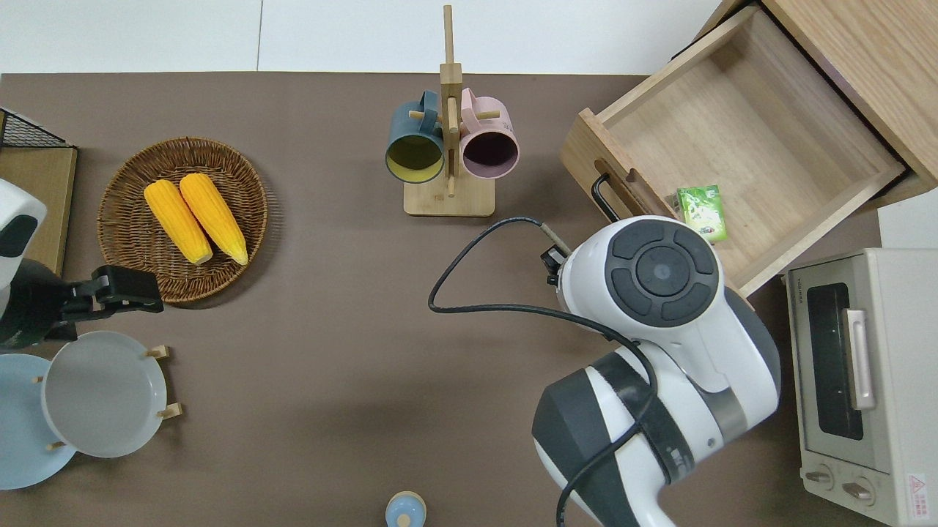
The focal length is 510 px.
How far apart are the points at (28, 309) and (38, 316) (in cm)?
1.2
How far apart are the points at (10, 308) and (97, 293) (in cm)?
6.9
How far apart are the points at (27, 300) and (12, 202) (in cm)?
7.8
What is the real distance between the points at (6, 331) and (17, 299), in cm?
2.5
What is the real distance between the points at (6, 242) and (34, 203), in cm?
3.1
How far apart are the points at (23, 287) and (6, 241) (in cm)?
4.9
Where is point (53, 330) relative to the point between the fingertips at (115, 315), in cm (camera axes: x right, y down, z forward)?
-3.9, 1.1, -3.0
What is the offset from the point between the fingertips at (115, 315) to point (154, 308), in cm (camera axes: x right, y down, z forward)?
4.9, -0.9, -1.3
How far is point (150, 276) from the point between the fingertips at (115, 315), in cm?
9.1
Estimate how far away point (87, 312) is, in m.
0.442
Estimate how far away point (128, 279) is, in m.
0.447
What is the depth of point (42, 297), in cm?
38.7
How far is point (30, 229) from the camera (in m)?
0.352
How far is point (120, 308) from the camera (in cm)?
46.6
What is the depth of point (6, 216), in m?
0.338
